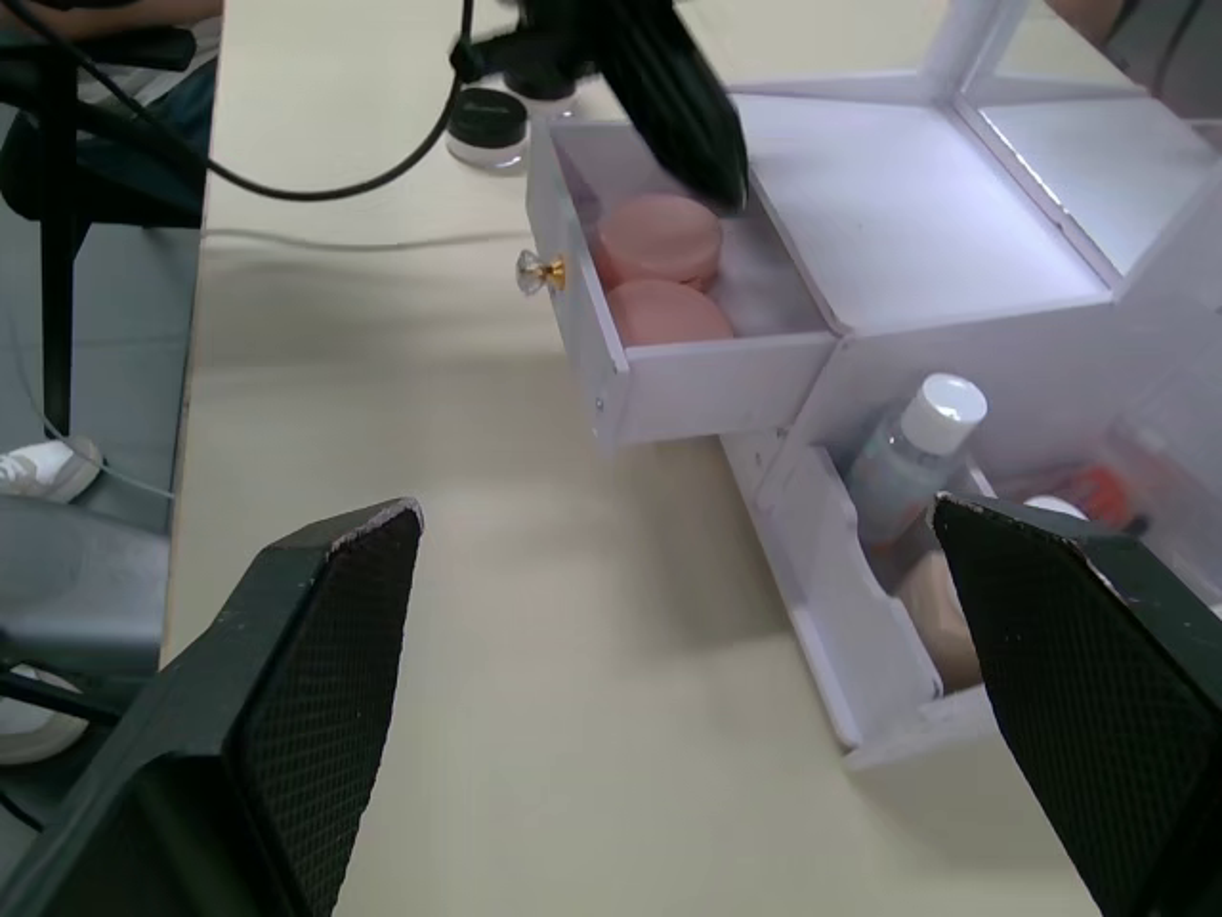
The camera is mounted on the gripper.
the drawer at (745, 383) to the cap at (948, 409) straight line: 7 cm.
approx. length of the cap at (948, 409): 3 cm.
the cap at (948, 409) width across: 2 cm.
the cap at (948, 409) observed depth: 25 cm.
